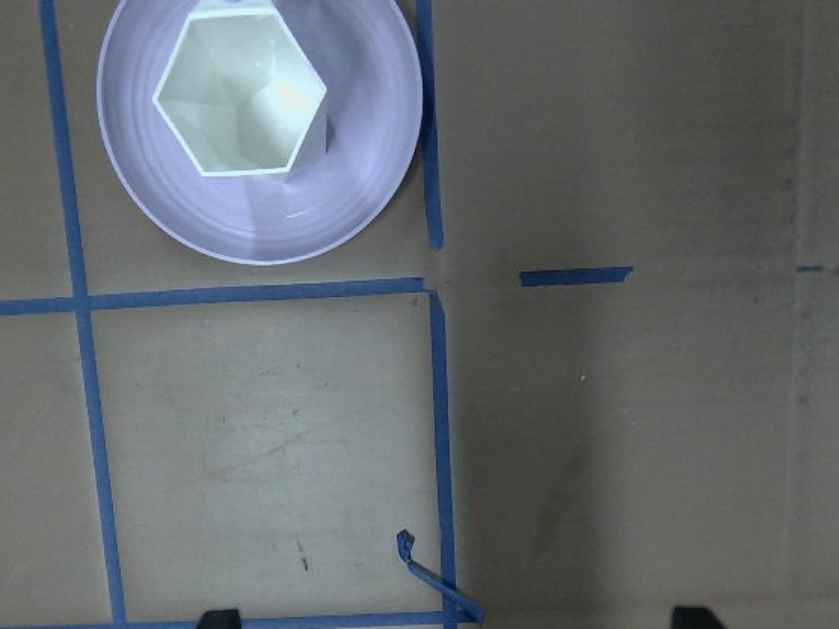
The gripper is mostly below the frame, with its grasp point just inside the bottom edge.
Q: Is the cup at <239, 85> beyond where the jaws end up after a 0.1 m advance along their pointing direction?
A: yes
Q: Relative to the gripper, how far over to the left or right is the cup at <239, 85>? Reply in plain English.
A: Measured sideways from the fingers, the position of the cup at <239, 85> is 0.113 m left.
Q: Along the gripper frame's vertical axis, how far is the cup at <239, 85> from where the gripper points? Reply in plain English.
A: The TCP, moving up or down in the gripper's frame to center on the cup at <239, 85>, needs to go 0.198 m up.
